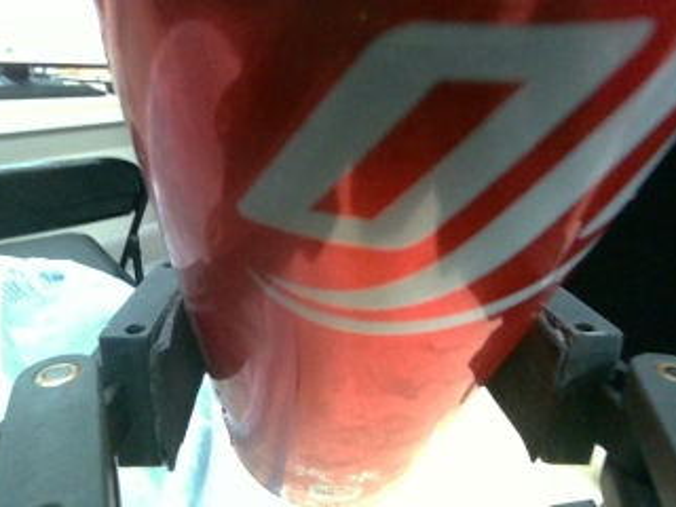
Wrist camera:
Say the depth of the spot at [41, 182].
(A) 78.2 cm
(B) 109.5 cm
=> (A) 78.2 cm
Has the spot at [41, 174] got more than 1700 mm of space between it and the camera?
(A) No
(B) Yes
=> (A) No
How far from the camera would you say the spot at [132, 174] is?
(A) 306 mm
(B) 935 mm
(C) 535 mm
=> (B) 935 mm
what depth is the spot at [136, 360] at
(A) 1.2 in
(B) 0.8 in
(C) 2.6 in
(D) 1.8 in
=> (C) 2.6 in
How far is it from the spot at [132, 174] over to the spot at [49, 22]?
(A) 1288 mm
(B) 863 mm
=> (B) 863 mm
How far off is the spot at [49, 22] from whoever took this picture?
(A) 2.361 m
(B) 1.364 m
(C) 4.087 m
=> (B) 1.364 m
